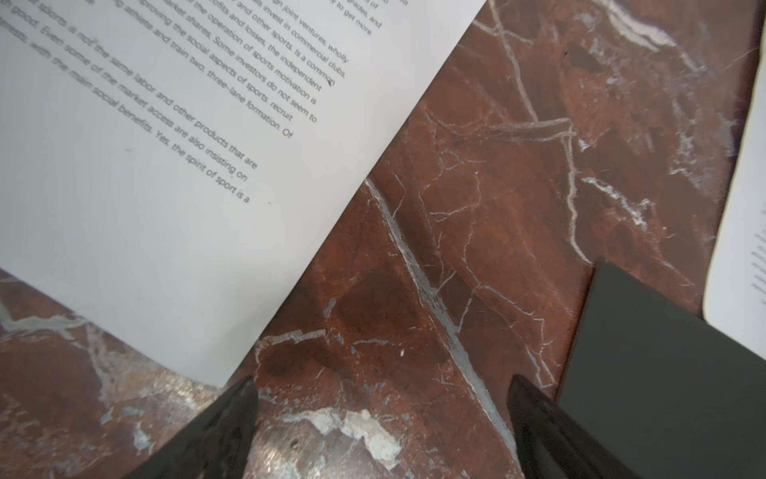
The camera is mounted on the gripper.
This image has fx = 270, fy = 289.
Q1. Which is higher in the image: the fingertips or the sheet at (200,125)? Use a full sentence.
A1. In the image, the sheet at (200,125) appears higher than the fingertips.

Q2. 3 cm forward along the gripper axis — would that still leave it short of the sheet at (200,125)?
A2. yes

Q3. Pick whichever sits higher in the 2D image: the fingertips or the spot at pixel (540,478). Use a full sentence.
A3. In the 2D image, the fingertips appear higher than the spot at pixel (540,478).

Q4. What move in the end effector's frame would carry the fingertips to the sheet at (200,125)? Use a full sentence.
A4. The hand-frame displacement from the fingertips to the sheet at (200,125) is 73 mm to the left, 77 mm up and 58 mm forward.

